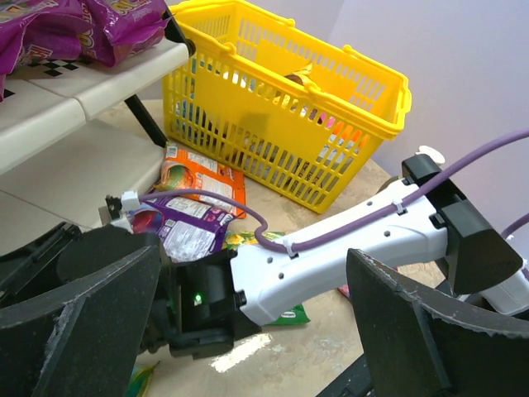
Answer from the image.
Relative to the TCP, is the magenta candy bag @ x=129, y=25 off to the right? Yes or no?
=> No.
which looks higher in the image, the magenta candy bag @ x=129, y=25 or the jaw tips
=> The magenta candy bag @ x=129, y=25.
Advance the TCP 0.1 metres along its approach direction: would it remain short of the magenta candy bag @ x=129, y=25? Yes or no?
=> Yes.
